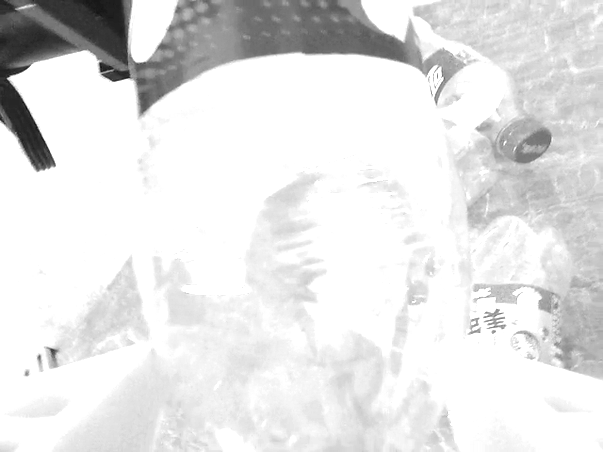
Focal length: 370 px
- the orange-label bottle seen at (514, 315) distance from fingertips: 135 mm.
